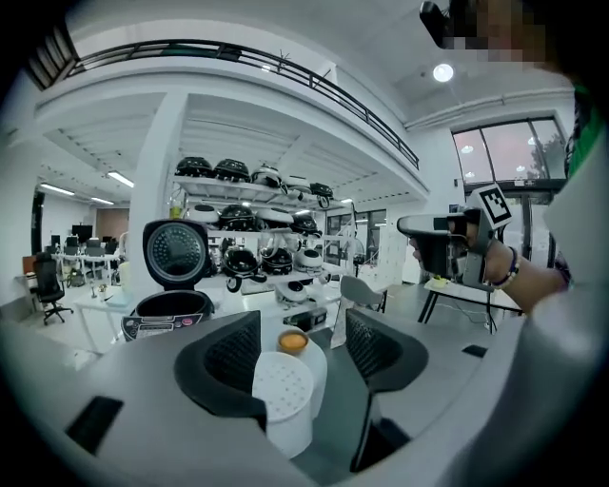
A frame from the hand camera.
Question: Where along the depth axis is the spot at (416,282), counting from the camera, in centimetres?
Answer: 330.2

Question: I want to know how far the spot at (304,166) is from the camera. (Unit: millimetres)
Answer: 2811

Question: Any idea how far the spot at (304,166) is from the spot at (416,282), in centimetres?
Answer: 412.8

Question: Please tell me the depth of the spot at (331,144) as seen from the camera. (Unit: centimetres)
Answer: 166.0

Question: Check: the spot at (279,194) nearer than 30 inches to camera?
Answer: no

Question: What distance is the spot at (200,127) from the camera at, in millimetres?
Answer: 1416

